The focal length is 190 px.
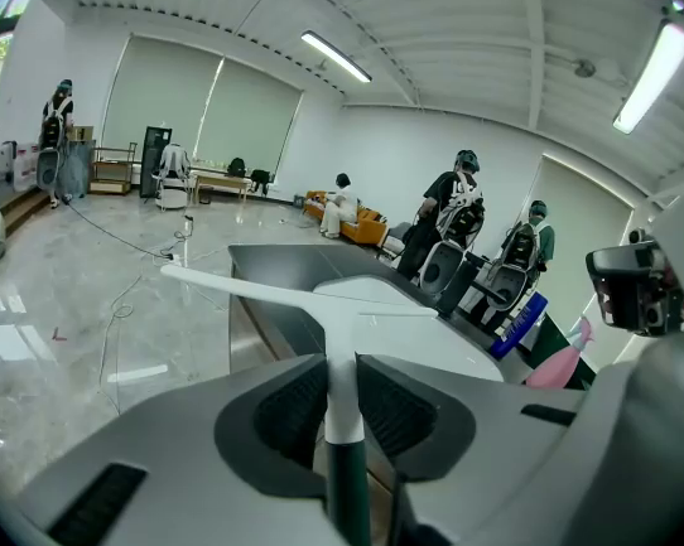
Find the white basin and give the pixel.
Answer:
(432, 317)

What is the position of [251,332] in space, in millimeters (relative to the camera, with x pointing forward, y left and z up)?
(396, 200, -133)

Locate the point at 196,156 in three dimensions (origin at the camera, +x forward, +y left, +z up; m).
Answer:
(2.785, 2.832, 2.188)

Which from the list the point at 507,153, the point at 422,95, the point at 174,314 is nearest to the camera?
the point at 174,314

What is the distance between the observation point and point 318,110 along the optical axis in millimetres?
3590

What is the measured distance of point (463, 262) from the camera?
45.5cm

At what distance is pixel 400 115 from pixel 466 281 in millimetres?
4053

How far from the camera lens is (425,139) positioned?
2.717 metres

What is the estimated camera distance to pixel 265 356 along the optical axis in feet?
1.199

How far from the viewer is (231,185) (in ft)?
9.460

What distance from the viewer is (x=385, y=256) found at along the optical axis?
10.616 ft

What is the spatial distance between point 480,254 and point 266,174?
14.408ft

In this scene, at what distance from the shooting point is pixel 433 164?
2714 millimetres

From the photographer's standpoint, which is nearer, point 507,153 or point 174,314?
point 174,314

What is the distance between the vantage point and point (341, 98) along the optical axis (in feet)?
11.982

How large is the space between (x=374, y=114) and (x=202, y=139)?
3.539 metres

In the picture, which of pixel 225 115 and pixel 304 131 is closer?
pixel 225 115

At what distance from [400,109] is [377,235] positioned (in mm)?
2627

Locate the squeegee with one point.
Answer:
[324,307]
